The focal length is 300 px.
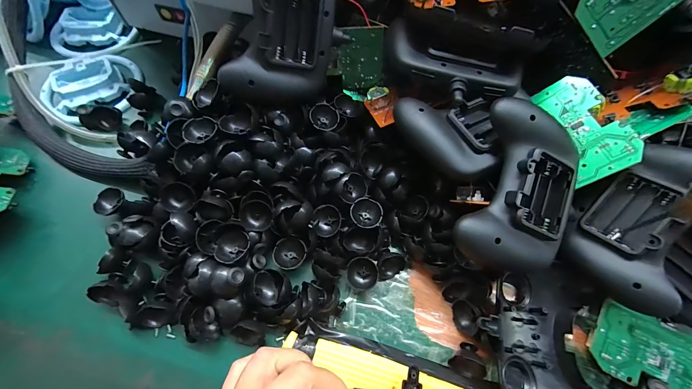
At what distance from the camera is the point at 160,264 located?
25.4 centimetres

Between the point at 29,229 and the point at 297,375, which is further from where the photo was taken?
the point at 29,229

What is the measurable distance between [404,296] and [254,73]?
0.23m

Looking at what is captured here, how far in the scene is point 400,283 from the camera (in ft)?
0.86

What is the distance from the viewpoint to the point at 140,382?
0.734 feet

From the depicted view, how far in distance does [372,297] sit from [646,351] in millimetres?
212

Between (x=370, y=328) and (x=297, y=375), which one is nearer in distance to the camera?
(x=297, y=375)

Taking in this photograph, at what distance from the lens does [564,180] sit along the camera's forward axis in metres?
0.22

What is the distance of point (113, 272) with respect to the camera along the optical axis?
0.24m

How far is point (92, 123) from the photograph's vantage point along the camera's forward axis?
0.32m

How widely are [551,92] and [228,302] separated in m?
0.32

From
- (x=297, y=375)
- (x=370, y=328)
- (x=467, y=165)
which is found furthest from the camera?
(x=370, y=328)

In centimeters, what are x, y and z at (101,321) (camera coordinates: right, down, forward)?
(-19.7, 10.2, 24.0)

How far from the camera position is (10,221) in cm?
26.1

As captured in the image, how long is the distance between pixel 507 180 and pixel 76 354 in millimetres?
353

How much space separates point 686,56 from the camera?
0.27 meters

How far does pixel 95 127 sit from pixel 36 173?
6.9 centimetres

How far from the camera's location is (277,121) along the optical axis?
26.9 centimetres

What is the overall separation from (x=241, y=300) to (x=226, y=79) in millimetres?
178

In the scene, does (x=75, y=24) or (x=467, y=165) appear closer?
(x=467, y=165)

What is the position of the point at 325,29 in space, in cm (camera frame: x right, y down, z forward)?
(-1.7, -13.8, 24.9)

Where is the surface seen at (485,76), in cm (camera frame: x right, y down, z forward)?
(11.3, -9.5, 24.0)

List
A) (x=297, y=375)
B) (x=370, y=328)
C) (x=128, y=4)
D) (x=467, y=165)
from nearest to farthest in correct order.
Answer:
(x=297, y=375) < (x=467, y=165) < (x=370, y=328) < (x=128, y=4)
